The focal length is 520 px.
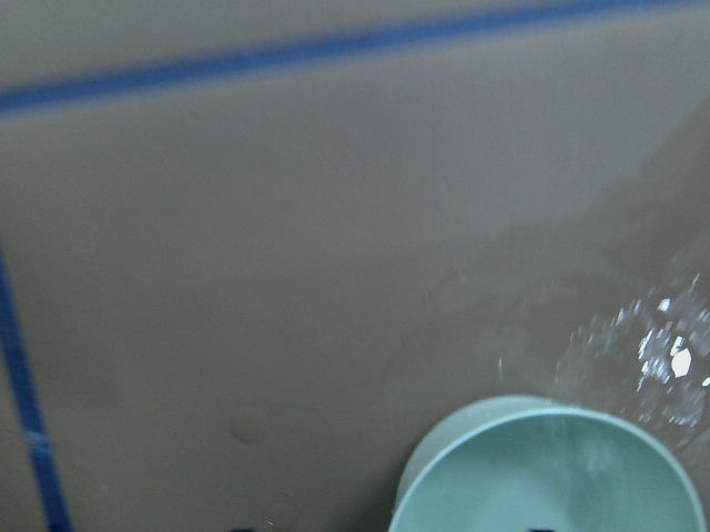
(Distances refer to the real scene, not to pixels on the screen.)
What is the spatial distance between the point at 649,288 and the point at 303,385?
0.503 feet

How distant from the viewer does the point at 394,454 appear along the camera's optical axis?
21.7cm

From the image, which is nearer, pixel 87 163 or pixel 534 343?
pixel 87 163

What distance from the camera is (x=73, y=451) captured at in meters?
0.21

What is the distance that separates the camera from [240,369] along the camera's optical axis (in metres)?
0.21

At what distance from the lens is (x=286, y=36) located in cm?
19.8

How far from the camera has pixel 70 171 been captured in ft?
0.65

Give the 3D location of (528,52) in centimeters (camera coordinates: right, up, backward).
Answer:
(6.9, 8.7, -20.6)

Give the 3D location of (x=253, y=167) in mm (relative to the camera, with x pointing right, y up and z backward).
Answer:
(-40, 40, -203)

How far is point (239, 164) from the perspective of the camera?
0.663ft

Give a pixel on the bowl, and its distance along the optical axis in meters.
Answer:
(549,471), 0.219 meters

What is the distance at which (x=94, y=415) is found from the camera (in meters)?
0.21

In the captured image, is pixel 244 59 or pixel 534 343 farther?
pixel 534 343

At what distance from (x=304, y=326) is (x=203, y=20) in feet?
0.41

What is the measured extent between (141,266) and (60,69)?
3.14 inches

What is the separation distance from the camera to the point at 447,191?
209 mm

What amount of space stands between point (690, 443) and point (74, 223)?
10.88 inches
